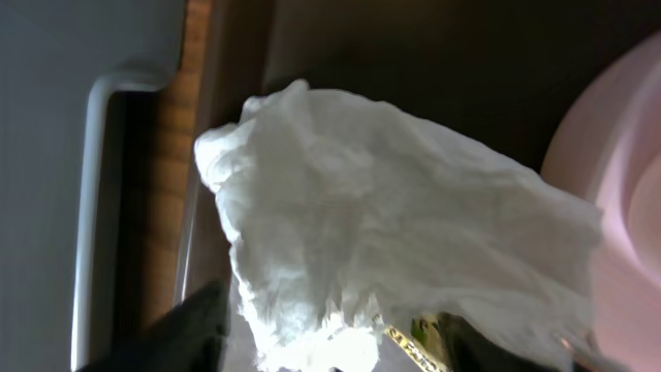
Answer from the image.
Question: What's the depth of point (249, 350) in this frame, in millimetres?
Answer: 131 mm

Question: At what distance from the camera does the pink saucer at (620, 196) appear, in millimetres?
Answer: 101 mm

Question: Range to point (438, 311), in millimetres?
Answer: 90 mm

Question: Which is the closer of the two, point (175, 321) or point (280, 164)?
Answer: Point (175, 321)

